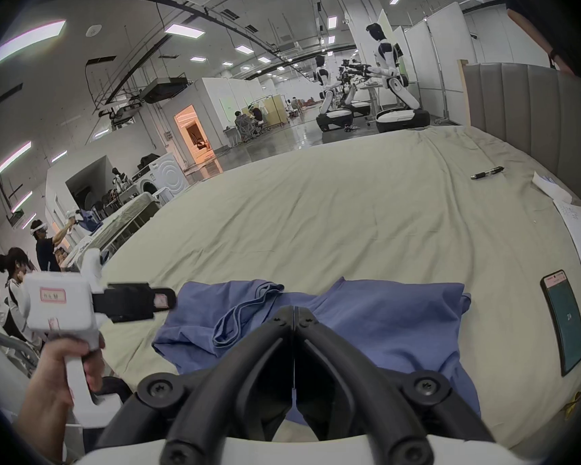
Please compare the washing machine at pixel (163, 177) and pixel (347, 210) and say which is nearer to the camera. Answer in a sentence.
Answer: Pixel (347, 210) is nearer the lens.
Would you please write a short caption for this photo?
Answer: A rumpled blue cloth lies on a pale bed in front of a black gripper in a large indoor workspace.
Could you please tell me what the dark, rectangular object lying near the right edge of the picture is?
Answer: A smartphone
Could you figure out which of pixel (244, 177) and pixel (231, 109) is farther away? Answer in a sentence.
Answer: Pixel (231, 109) is further.
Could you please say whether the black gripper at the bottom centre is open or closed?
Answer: It is closed
